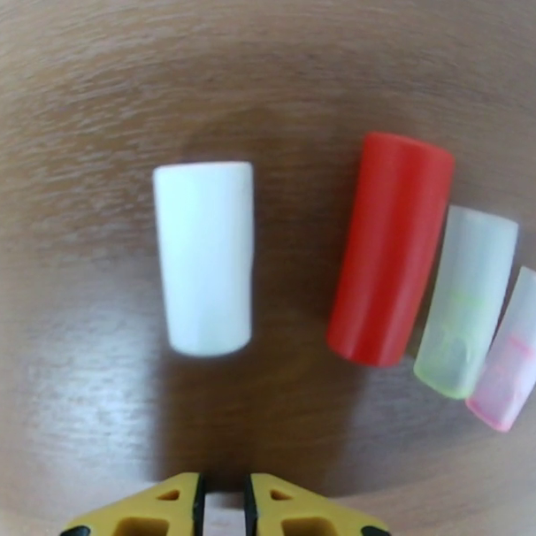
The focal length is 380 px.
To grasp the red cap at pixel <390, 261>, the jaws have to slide right.
